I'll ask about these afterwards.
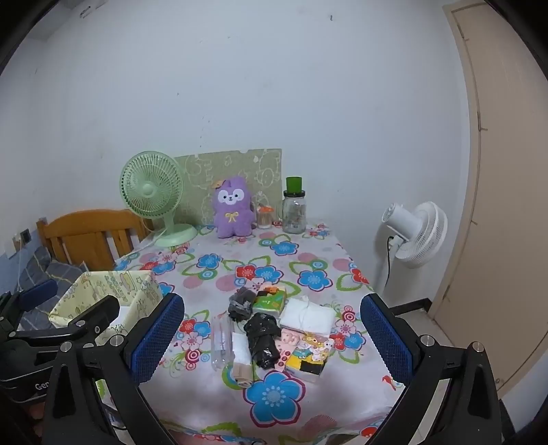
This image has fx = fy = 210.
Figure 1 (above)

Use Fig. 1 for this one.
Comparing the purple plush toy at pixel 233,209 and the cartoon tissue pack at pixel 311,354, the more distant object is the purple plush toy.
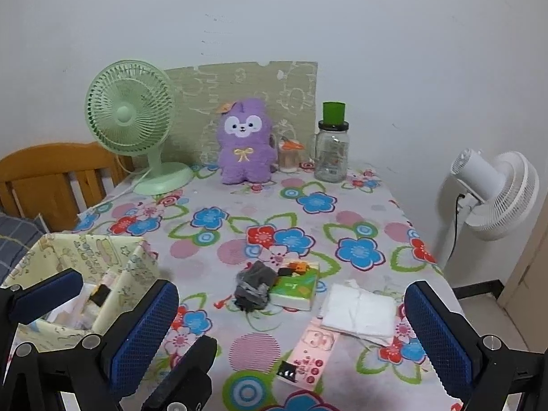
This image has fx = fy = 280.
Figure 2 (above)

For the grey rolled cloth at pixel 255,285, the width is two inches.
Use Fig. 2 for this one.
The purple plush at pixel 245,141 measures five inches across.
